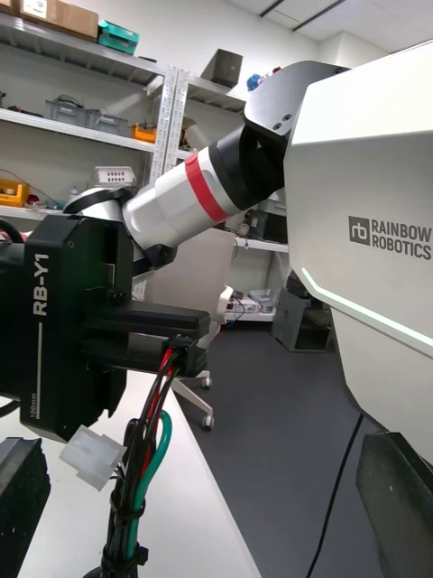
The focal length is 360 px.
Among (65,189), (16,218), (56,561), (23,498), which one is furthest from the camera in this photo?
(65,189)

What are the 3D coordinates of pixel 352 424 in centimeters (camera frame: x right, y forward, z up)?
(89.0, 225.8, -87.6)

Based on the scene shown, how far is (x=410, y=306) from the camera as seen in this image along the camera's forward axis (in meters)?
0.20

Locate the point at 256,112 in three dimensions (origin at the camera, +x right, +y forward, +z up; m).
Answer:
(0.046, 0.374, 0.186)

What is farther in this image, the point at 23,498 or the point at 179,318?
the point at 179,318

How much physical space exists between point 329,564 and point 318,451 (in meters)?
0.66

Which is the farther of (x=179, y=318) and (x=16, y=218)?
(x=16, y=218)

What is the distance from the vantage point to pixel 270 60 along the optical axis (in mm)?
3203

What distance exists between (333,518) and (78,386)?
5.749ft

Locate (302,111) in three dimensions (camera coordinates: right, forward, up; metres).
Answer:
(0.065, 0.258, 0.129)

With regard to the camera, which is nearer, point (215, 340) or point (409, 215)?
point (409, 215)

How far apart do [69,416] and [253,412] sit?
218.3cm

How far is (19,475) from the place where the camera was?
0.09m

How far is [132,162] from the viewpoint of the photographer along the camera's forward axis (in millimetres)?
2919

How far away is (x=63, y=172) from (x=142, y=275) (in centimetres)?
267.8

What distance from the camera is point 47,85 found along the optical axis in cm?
265.0

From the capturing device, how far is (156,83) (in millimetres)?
2769

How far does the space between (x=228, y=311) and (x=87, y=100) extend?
2105 mm

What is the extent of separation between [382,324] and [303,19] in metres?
3.74

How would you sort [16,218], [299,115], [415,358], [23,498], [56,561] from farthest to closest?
[16,218], [56,561], [299,115], [415,358], [23,498]

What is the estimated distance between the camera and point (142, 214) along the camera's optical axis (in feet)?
1.44

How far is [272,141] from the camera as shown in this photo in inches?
14.07

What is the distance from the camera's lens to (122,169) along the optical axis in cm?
276.7
